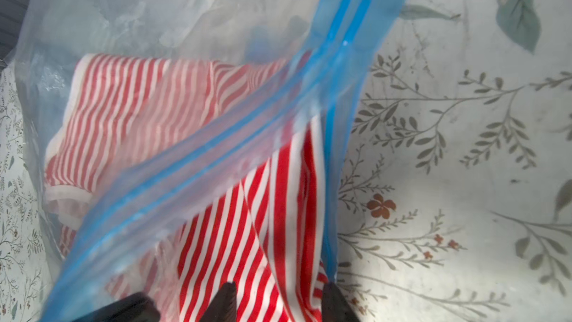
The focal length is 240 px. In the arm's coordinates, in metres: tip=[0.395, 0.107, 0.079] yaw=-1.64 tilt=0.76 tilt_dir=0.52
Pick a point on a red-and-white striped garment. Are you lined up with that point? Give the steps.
Red-and-white striped garment: pixel (250, 242)
Going straight down, the gripper lands at: (330, 261)
Error right in the image ≈ -0.056 m
Error up in the image ≈ 0.007 m
Image right, in the arm's axes = (cos(yaw), sin(yaw)) = (cos(-1.64), sin(-1.64)) = (-0.069, -0.998)
Image up, in the arm's axes = (-sin(yaw), cos(yaw)) = (0.998, -0.069)
Move = error right · image right + error up · image up = -0.056 · (-0.069, -0.998) + 0.007 · (0.998, -0.069) = (0.011, 0.055) m
Goal = tip + move = (0.395, 0.107) + (0.011, 0.055) = (0.406, 0.162) m
Length of the move = √(0.011² + 0.055²) = 0.056 m
Lined up (within 0.02 m)? 0.056 ≥ 0.02, so no
